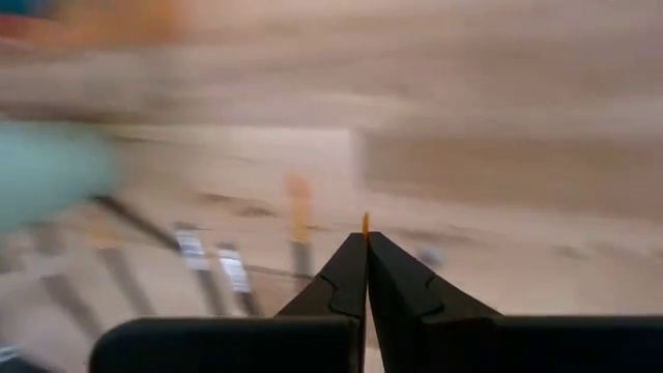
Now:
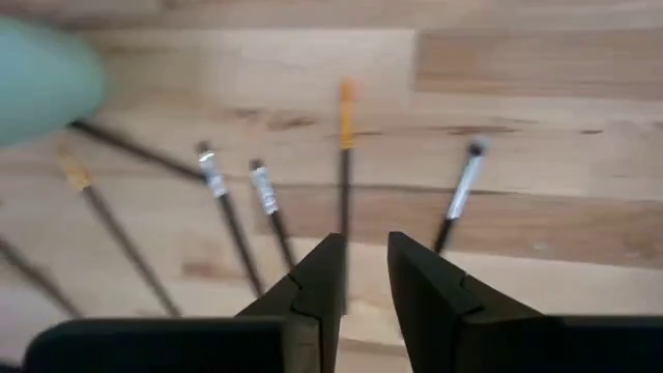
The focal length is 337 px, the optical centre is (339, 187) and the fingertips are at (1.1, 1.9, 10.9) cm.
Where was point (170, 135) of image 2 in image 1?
[162, 213]
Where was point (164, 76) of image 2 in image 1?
[154, 163]
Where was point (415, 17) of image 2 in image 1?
[357, 118]
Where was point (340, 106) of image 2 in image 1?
[293, 200]
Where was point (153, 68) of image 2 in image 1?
[146, 156]
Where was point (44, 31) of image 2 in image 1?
[64, 124]
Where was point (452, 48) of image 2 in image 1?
[394, 149]
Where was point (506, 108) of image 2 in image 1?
[445, 215]
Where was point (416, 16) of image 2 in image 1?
[357, 117]
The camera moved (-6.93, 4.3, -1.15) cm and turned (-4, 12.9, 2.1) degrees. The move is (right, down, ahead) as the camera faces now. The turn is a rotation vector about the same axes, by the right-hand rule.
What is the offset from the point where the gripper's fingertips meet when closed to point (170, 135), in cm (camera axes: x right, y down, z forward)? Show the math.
Same point in image 1: (162, 213)
Lens distortion: small
Corrected for the turn = (162, 213) rotated by (4, -12.9, -2.1) degrees = (52, 201)
Shift in x = 52 - 170 = -118 px
Pixels from centre = 52 - 339 = -287 px
Depth = (focal length * move right - pixels from centre * move ahead) / shift = (337 * (-6.93) - (-287) * (-1.15)) / (-118) = (-2335.41 - 330.05) / (-118) = -2665.46 / (-118) = 22.6 cm
Right of the camera = (x - centre x) * depth / focal length = (170 - 339) * 22.6 / 337 = -11.3 cm
Down from the camera = (y - centre y) * depth / focal length = (135 - 187) * 22.6 / 337 = -3.5 cm
Offset = (right, down, depth) - fingertips = (-11.3, -3.5, 22.6) - (1.1, 1.9, 10.9) = (-12.4, -5.4, 11.7) cm
Would the fingertips close on that exact spot? no
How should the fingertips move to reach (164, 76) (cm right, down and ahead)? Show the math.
Same point in image 1: (154, 163)
Lens distortion: small
Corrected for the turn = (154, 163) rotated by (4, -12.9, -2.1) degrees = (36, 142)
Shift in x = 36 - 164 = -128 px
Pixels from centre = 36 - 339 = -303 px
Depth = (focal length * move right - pixels from centre * move ahead) / shift = (337 * (-6.93) - (-303) * (-1.15)) / (-128) = (-2335.41 - 348.45) / (-128) = -2683.86 / (-128) = 21.0 cm
Right of the camera = (x - centre x) * depth / focal length = (164 - 339) * 21.0 / 337 = -10.9 cm
Down from the camera = (y - centre y) * depth / focal length = (76 - 187) * 21.0 / 337 = -6.9 cm
Offset = (right, down, depth) - fingertips = (-10.9, -6.9, 21.0) - (1.1, 1.9, 10.9) = (-12.0, -8.8, 10.1) cm
Would the fingertips close on that exact spot? no
